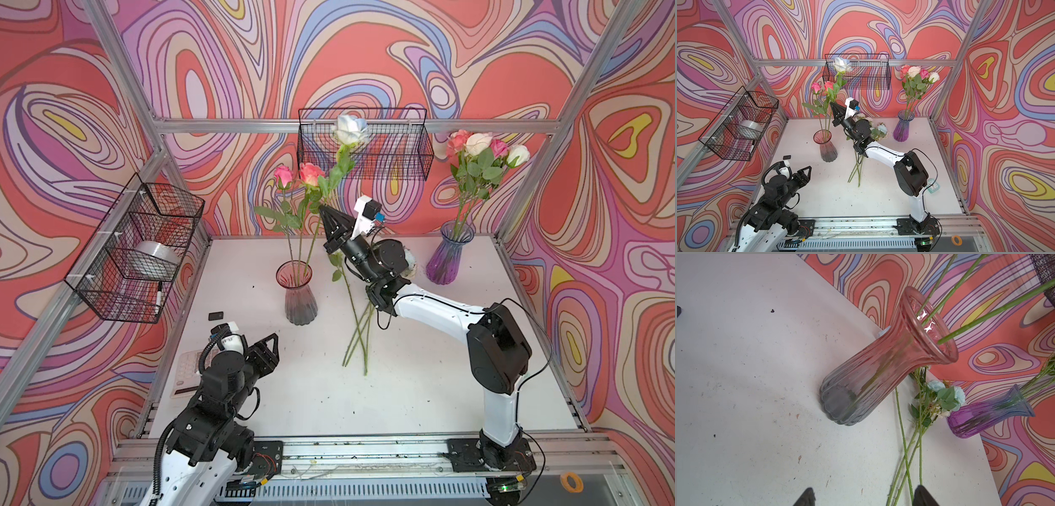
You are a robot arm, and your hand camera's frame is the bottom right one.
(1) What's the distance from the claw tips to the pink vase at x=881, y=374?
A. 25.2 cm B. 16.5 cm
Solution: B
